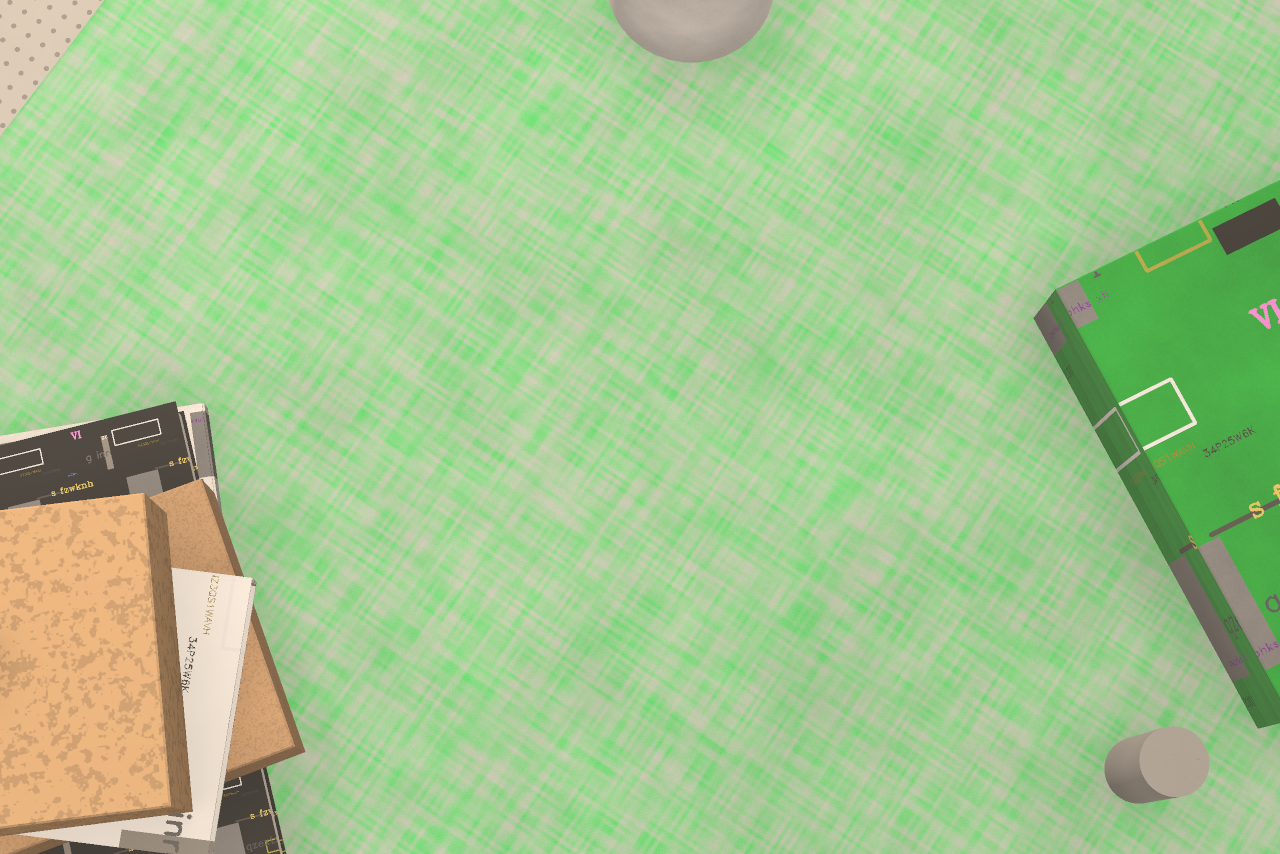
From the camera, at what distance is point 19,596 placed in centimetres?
90.2

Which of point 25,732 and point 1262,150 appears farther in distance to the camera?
point 1262,150

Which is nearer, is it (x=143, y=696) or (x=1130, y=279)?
(x=143, y=696)

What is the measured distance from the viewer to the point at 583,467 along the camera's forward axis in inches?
41.51

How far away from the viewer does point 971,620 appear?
41.09 inches

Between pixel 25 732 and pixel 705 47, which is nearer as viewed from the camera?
pixel 25 732

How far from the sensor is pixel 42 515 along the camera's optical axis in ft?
2.980

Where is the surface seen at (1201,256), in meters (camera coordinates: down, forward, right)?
(-0.077, 1.025, 0.252)

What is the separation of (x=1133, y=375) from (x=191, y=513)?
41.7 centimetres

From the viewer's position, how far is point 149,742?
2.924 ft

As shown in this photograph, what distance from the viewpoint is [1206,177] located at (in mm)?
1089

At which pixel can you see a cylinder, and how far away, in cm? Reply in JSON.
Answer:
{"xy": [1157, 765], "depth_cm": 96.5}

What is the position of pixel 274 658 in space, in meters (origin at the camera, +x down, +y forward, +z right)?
(0.105, 1.033, -0.165)

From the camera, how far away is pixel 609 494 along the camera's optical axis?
41.42 inches

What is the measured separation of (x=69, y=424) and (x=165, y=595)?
0.156m

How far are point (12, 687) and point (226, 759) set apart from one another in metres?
0.101

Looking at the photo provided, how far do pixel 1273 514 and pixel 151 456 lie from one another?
0.497m

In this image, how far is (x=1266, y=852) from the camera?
102.5 cm
